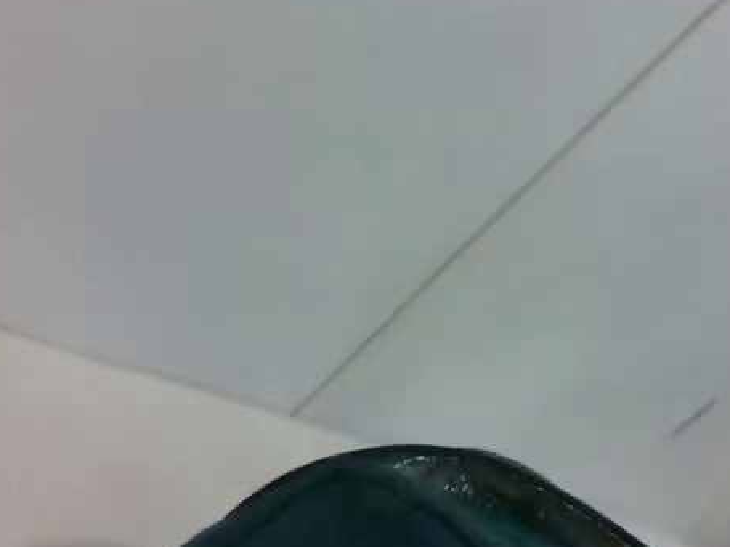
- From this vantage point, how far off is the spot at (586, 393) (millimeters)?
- Depth: 755 mm.
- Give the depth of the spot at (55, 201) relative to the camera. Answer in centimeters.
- Its depth is about 46 cm.
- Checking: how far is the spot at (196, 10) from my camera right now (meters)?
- The camera is 0.41 m from the spot at (196, 10).
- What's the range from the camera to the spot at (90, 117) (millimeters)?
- That's 430 mm.
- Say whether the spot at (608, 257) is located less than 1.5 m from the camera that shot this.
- yes
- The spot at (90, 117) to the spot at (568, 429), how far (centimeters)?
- It comes to 50 cm.
